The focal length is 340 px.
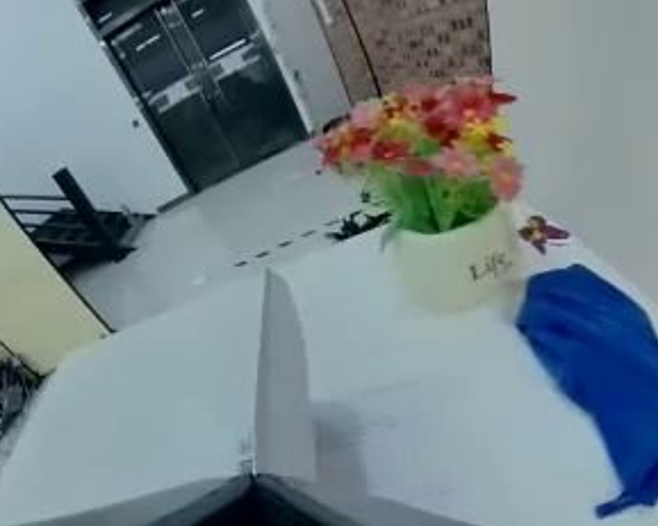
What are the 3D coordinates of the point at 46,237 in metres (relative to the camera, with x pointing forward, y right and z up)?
(3.628, -3.704, 0.454)

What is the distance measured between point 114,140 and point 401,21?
13.729 feet

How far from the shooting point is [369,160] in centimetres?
28.3

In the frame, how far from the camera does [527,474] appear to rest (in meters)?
0.180

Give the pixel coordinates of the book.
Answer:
(281, 379)

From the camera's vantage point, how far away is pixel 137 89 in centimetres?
412.5

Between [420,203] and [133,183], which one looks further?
[133,183]

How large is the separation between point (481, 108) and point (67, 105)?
556.1 centimetres

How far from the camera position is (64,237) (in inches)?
143.50

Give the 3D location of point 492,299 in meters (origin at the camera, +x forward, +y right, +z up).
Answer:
(0.310, 0.152, -0.030)

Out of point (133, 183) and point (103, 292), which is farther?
point (133, 183)

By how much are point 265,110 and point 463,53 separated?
3.672 meters

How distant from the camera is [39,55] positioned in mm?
3372

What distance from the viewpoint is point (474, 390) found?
0.241 meters

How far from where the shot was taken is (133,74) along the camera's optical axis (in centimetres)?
401.3

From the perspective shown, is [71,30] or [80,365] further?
[71,30]

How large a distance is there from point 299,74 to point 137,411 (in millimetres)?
4050

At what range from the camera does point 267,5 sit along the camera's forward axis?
329.6 centimetres
